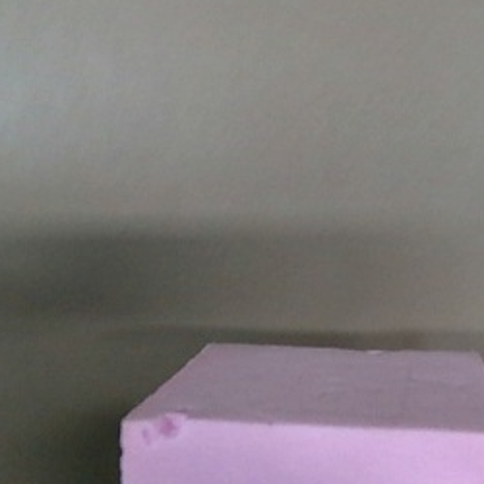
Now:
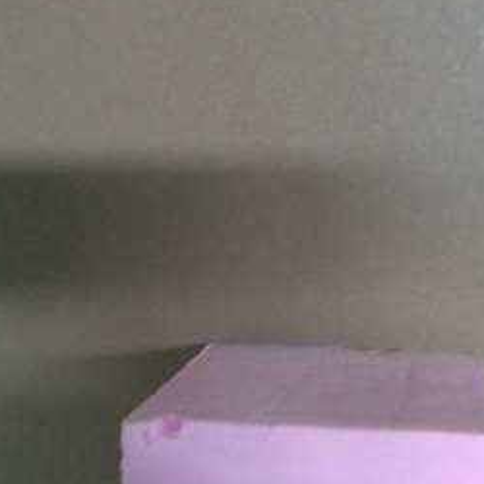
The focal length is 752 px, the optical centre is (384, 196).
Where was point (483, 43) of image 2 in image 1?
out of view
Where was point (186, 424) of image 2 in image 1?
moved
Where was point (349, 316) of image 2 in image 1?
out of view
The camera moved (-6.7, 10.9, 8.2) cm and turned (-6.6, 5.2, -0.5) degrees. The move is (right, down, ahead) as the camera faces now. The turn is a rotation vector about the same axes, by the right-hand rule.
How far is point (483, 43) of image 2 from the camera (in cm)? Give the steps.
In image 1: out of view, so can't triangulate
Depth by eye ≈ 16.2 cm
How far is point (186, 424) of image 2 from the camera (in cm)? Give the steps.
In image 1: it moved, so can't triangulate
Depth by eye ≈ 11.3 cm
